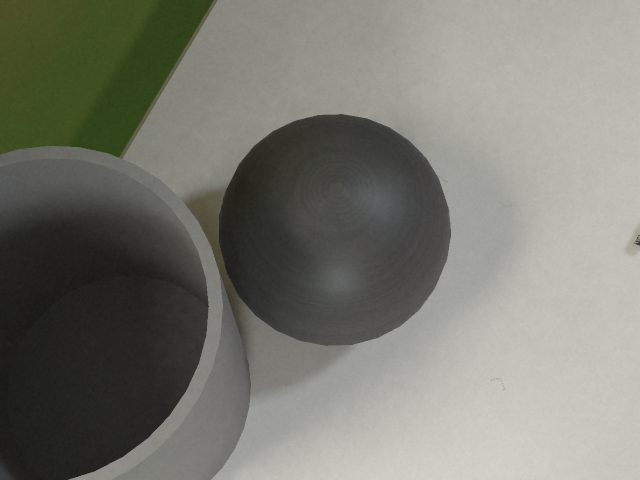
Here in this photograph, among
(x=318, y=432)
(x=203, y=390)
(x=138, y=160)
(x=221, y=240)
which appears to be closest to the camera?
(x=203, y=390)

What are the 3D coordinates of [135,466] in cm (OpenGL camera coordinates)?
(-3.7, -4.6, -19.9)

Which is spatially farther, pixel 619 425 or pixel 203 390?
pixel 619 425

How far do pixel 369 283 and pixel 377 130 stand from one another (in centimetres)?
4.3

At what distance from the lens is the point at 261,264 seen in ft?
0.853

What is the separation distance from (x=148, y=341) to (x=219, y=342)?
4.05 inches

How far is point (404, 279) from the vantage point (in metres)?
0.261

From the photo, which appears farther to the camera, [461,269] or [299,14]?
[299,14]

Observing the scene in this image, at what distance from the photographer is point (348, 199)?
253 mm

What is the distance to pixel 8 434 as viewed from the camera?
290 millimetres

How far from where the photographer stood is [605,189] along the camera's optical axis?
1.067 ft

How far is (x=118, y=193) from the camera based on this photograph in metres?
0.235

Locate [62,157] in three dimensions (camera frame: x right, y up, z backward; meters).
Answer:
(-0.057, 0.018, -0.219)

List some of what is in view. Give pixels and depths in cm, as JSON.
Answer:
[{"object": "ball", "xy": [334, 229], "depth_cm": 25.2}]

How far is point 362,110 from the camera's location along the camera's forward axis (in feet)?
1.094

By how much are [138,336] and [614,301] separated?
15.1 centimetres

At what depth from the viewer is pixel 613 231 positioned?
1.053 feet

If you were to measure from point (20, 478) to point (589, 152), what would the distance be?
0.205 meters
